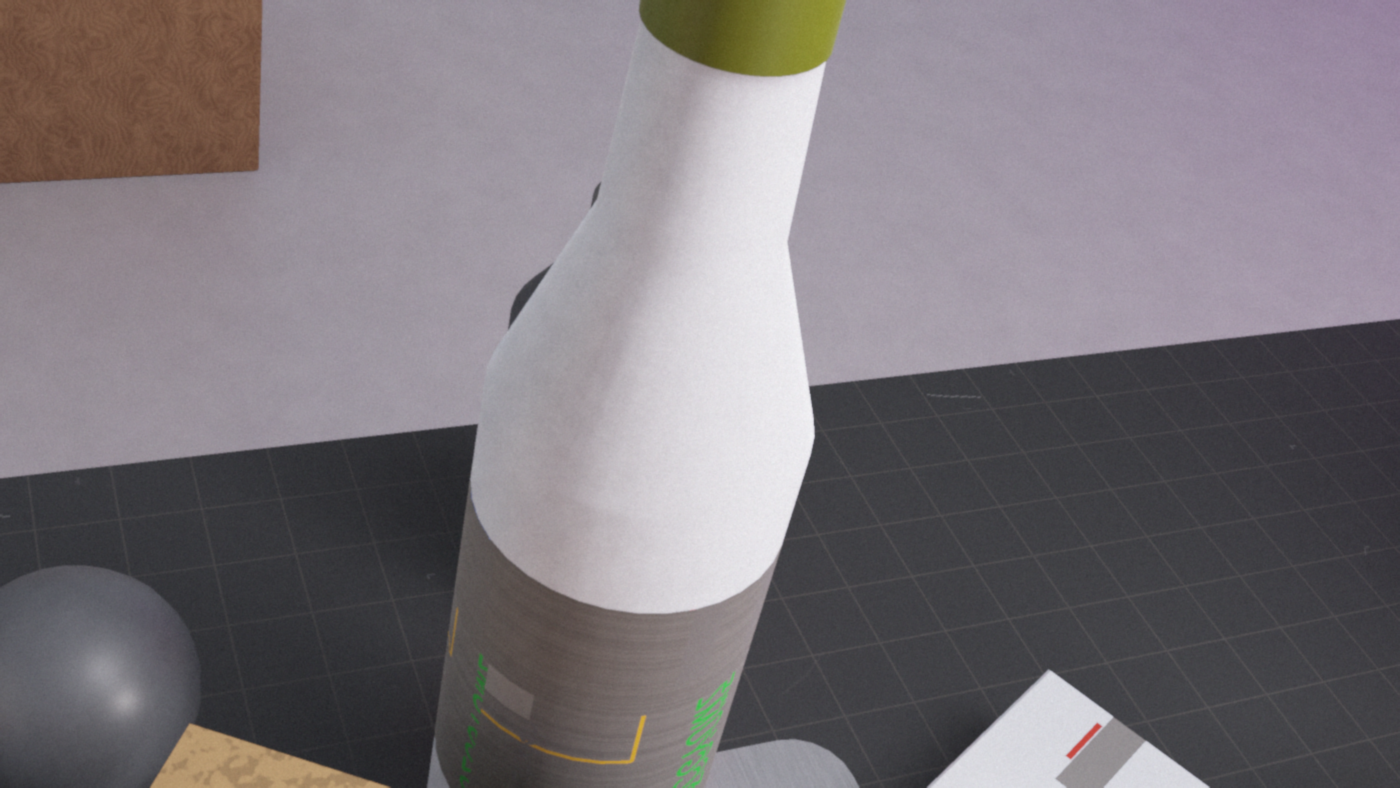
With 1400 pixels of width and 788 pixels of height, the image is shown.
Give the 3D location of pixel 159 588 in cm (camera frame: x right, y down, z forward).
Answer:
(-13.7, 4.9, 42.1)

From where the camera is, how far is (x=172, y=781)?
293mm

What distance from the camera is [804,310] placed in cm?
186.1

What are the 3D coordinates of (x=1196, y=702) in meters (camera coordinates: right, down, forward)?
(0.138, 0.086, 0.460)

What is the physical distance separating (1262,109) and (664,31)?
240.6 centimetres

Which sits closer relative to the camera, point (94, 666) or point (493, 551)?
point (493, 551)

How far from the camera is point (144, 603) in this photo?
35.5 centimetres

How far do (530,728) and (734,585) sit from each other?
5.2 cm

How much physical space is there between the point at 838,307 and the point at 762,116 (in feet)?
5.38

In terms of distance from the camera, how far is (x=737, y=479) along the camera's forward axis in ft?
0.91

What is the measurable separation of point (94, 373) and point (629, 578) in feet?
4.60

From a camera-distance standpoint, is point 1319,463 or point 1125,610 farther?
point 1319,463

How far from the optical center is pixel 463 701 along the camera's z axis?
326 mm

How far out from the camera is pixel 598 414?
0.27 metres

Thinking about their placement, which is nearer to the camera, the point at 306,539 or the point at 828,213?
the point at 306,539

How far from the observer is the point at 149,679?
1.134 ft

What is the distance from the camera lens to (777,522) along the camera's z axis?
0.964ft

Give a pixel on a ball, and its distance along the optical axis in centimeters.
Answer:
(91,680), 33.8 centimeters
